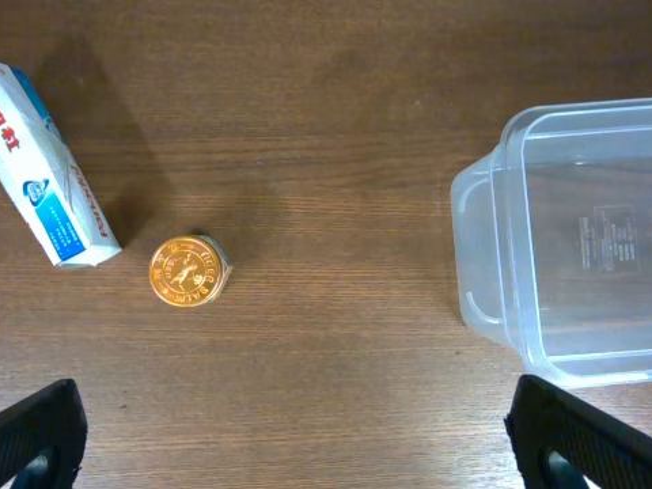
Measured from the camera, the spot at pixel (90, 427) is 0.27 m away.
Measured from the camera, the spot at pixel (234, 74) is 0.30 m away.
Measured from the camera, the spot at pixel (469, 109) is 0.31 m away.
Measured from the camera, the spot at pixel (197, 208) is 0.29 m away.
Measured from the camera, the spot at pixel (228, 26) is 0.30 m away.
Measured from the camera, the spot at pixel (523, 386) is 0.09 m away.
